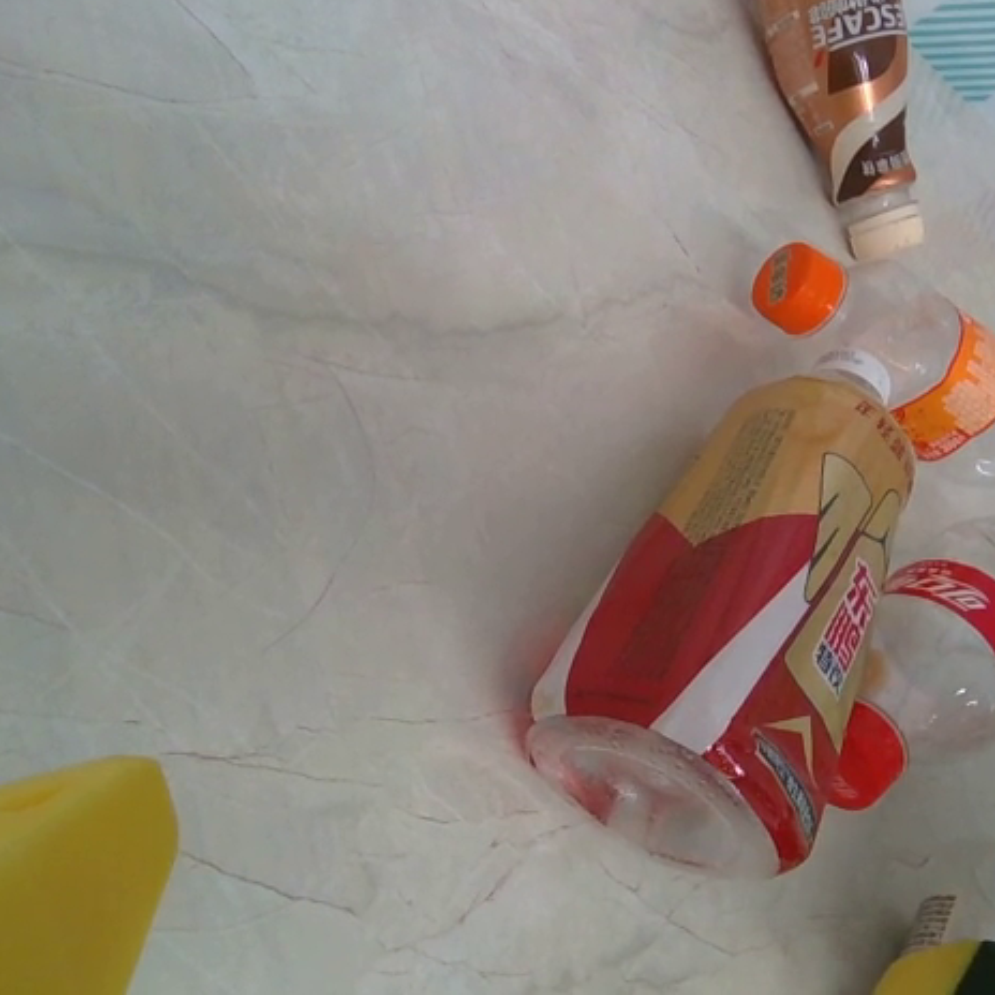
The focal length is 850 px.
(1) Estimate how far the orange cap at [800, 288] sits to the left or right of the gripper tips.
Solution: Roughly 76 millimetres right for the orange cap at [800, 288].
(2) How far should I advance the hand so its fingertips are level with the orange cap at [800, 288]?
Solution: Looks like 229 millimetres.
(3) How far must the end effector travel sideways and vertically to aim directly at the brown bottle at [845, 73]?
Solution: It needs 113 millimetres right and 73 millimetres up.
